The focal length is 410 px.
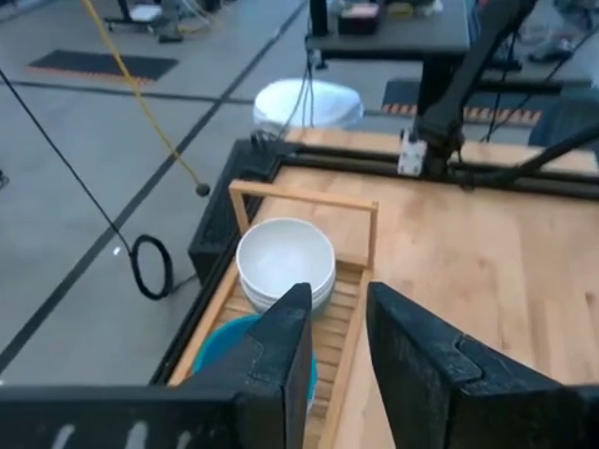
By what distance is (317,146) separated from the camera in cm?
102.3

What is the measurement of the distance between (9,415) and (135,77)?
12.418 ft

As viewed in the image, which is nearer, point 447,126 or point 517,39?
point 447,126

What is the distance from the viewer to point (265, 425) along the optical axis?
0.163 ft

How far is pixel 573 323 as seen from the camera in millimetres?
641

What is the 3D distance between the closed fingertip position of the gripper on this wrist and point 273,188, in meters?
0.573

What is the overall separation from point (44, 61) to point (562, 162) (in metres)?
4.146

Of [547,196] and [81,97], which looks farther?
[81,97]

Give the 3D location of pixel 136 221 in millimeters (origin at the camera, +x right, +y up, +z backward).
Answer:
(-861, 17, -2146)

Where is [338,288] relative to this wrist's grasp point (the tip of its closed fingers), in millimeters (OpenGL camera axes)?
(59, -95, -611)

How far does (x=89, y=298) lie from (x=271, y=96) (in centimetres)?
120.1

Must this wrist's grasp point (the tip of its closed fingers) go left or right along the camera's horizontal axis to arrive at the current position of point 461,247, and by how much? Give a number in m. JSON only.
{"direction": "right", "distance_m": 0.301}

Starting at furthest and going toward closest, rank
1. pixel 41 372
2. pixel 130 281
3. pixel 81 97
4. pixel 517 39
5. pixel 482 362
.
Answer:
1. pixel 81 97
2. pixel 130 281
3. pixel 41 372
4. pixel 517 39
5. pixel 482 362

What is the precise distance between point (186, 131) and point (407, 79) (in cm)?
174.9

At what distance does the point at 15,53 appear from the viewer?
3799mm

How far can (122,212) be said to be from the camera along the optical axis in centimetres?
220.8

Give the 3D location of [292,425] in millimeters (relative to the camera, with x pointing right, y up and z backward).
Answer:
(-1, -39, -77)

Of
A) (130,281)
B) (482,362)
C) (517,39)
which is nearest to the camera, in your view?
(482,362)

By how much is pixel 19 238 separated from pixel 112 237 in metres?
0.519

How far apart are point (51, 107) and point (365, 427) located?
3.399m

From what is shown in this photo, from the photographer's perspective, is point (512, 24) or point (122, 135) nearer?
point (512, 24)

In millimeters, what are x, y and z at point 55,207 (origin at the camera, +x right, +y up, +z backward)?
(-1375, 95, -2284)

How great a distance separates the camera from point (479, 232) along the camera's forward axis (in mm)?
796

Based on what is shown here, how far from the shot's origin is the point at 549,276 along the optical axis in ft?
2.326

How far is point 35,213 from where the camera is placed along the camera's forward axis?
7.391 feet

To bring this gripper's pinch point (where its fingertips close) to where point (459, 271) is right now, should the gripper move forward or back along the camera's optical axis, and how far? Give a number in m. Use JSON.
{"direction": "forward", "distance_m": 0.626}

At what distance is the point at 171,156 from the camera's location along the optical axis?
2.559m
